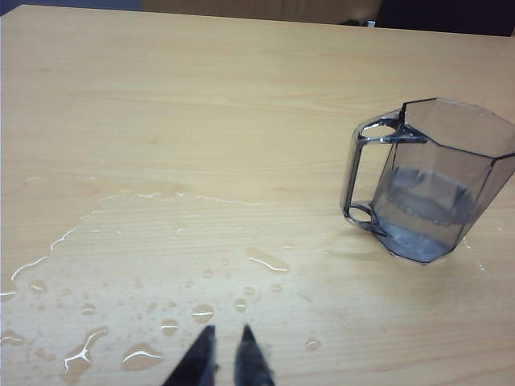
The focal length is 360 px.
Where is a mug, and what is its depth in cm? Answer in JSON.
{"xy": [438, 185], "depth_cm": 24.0}
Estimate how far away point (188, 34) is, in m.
0.71
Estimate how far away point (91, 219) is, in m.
0.29
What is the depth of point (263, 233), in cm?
29.8
